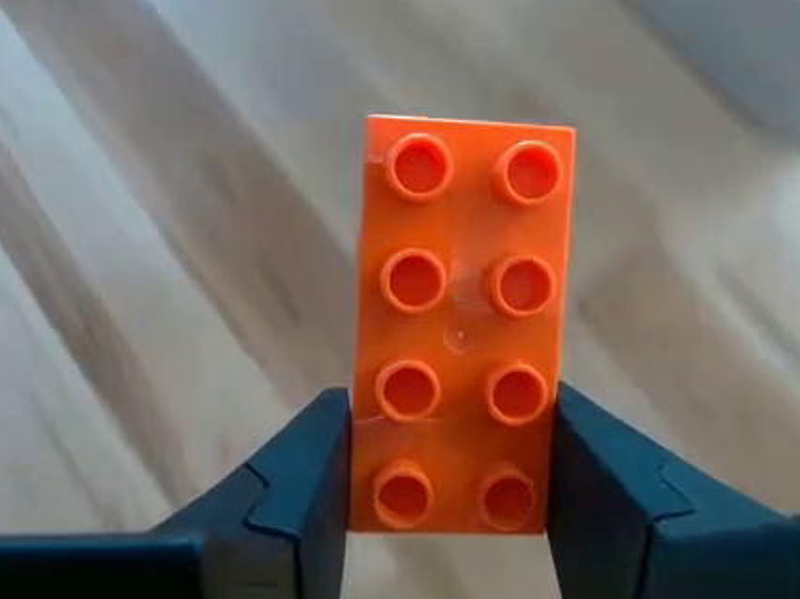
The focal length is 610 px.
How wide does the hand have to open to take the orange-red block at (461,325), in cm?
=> Approximately 3.0 cm.
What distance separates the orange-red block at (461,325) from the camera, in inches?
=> Roughly 3.5 in from the viewpoint.
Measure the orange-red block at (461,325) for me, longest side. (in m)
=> Best guess, 0.060 m.
